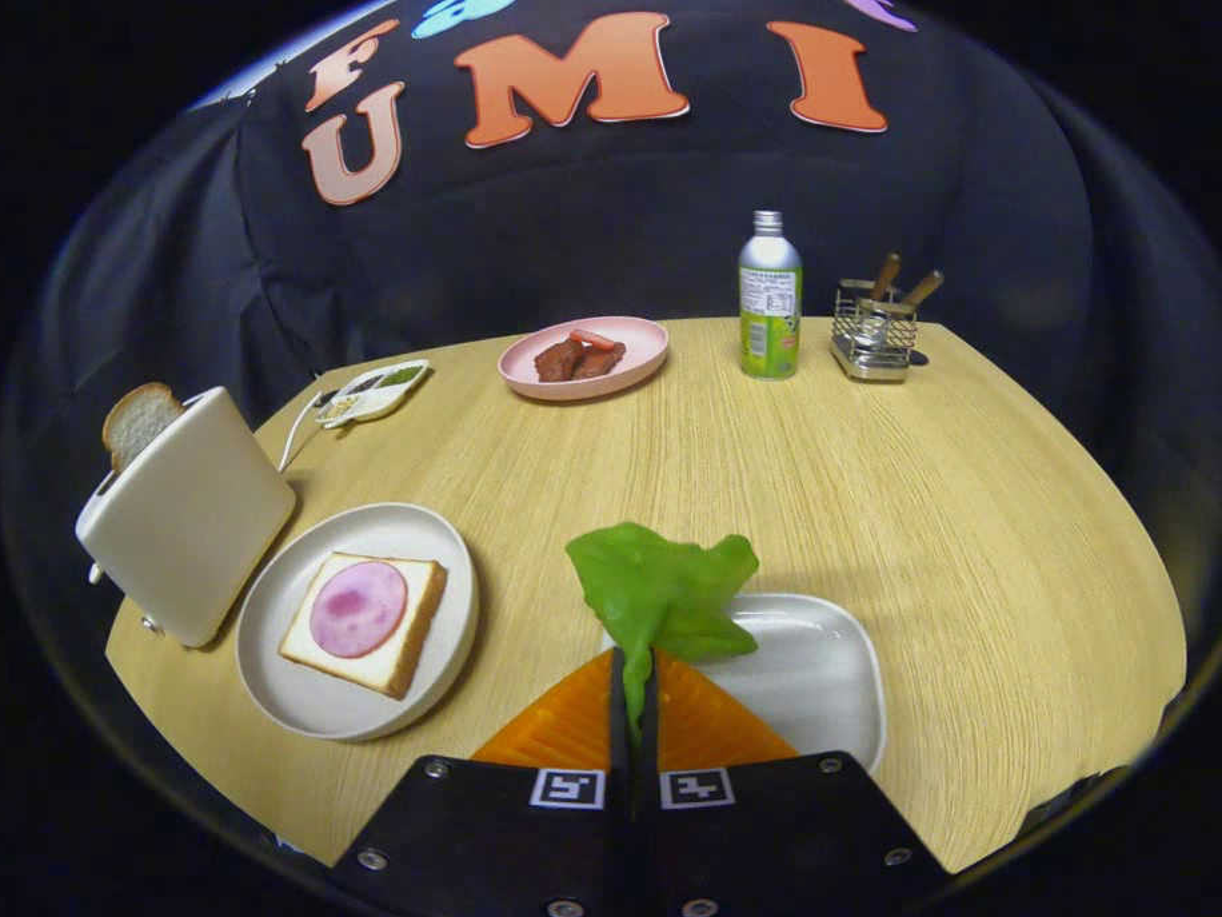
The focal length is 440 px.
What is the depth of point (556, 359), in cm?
45.7
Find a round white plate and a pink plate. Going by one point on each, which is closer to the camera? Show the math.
Round white plate: at (324, 708), depth ≈ 16.9 cm
Pink plate: at (645, 341), depth ≈ 51.3 cm
Compare the depths: 16.9 < 51.3
Answer: round white plate
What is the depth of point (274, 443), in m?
0.485
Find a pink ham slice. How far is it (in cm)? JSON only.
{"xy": [360, 601], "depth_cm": 21.2}
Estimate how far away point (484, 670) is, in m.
0.203
